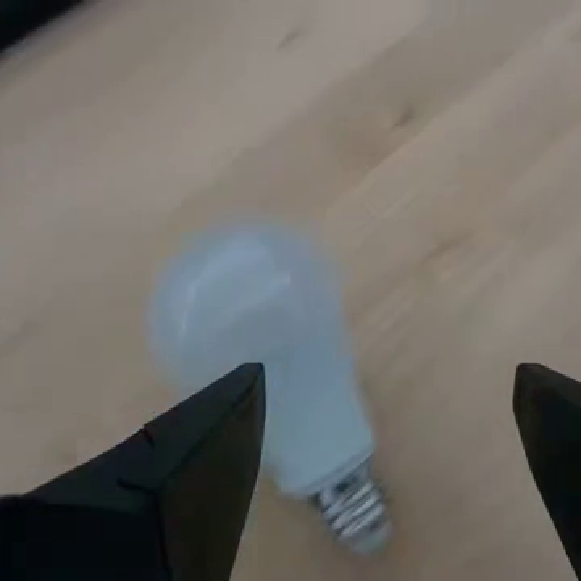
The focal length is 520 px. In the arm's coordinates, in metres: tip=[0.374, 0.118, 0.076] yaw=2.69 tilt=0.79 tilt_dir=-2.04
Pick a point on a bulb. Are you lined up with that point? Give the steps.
Bulb: at (247, 300)
Going straight down, the gripper lands at: (368, 442)
Offset right in the image ≈ -0.043 m
Offset up in the image ≈ 0.052 m
Image right, in the arm's axes = (cos(yaw), sin(yaw)) = (cos(2.69), sin(2.69)) = (-0.900, 0.436)
Image up, in the arm's axes = (-sin(yaw), cos(yaw)) = (-0.436, -0.900)
Move = offset right · image right + offset up · image up = -0.043 · (-0.900, 0.436) + 0.052 · (-0.436, -0.900) = (0.016, -0.066) m
Goal = tip + move = (0.374, 0.118) + (0.016, -0.066) = (0.390, 0.052) m
Distance to move = √(0.016² + (-0.066)²) = 0.068 m
Lined up (within 0.02 m)? 0.068 ≥ 0.02, so no
